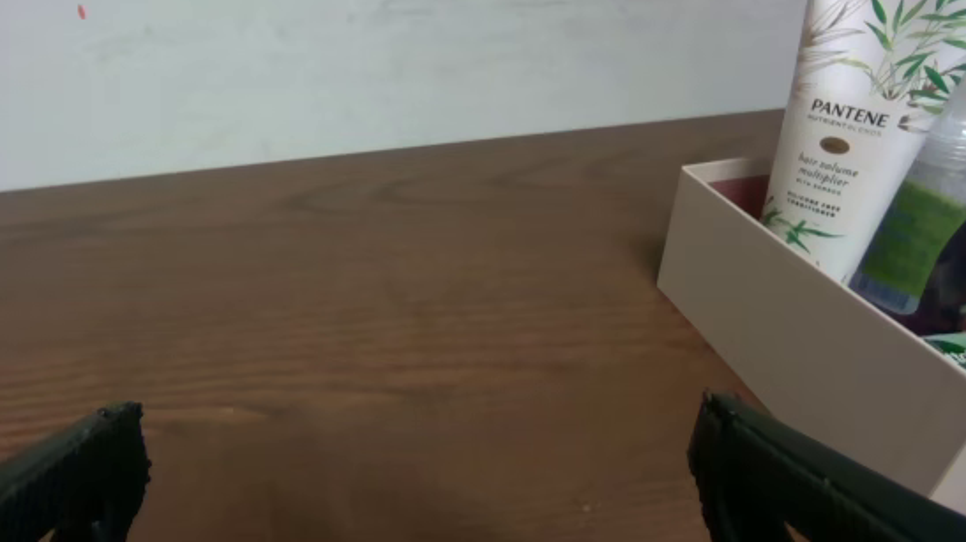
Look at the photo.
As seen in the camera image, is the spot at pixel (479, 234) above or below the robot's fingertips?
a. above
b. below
a
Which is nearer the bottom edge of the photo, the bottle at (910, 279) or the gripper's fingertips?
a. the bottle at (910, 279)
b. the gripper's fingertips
b
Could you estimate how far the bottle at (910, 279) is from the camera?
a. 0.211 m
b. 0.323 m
b
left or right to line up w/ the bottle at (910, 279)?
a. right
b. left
a
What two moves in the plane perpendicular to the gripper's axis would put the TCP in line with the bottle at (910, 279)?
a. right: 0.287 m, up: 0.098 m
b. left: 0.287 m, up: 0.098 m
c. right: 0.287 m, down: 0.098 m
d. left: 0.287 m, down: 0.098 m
c
